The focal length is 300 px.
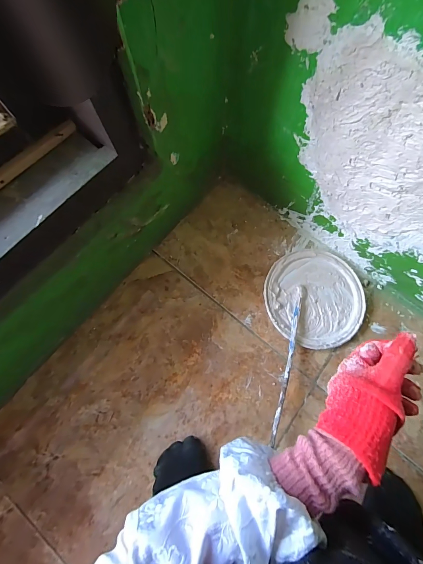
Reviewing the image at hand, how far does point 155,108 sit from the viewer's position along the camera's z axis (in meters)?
0.325

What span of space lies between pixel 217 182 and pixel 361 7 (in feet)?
1.258

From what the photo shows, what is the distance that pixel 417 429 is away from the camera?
49.2 cm

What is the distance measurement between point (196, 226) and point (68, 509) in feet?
1.567

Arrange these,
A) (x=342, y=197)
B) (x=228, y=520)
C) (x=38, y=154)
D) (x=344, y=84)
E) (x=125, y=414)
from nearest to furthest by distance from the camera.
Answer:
(x=228, y=520) < (x=344, y=84) < (x=38, y=154) < (x=342, y=197) < (x=125, y=414)

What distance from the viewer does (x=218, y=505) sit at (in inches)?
10.81

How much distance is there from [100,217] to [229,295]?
0.261 metres

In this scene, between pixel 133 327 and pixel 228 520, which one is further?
pixel 133 327

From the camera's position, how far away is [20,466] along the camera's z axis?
1.621ft

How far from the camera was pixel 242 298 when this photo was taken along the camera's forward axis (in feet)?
1.813

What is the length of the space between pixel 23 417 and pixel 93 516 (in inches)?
7.01

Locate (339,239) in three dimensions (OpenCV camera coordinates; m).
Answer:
(0.241, -0.083, 0.538)

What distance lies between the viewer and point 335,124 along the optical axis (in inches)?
13.96

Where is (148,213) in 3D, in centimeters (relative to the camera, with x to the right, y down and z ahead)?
(-10.0, -11.5, 48.1)

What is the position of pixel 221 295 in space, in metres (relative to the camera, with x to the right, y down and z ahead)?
(0.022, 0.020, 0.554)

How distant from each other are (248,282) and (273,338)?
108 mm

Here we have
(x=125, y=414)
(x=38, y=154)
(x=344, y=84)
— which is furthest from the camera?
(x=125, y=414)

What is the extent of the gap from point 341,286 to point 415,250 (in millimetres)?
141

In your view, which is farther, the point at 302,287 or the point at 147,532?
the point at 302,287

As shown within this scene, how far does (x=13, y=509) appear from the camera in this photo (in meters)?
0.484

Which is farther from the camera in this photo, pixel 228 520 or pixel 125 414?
pixel 125 414

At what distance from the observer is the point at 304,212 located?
546 mm

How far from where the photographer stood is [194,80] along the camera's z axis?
13.67 inches
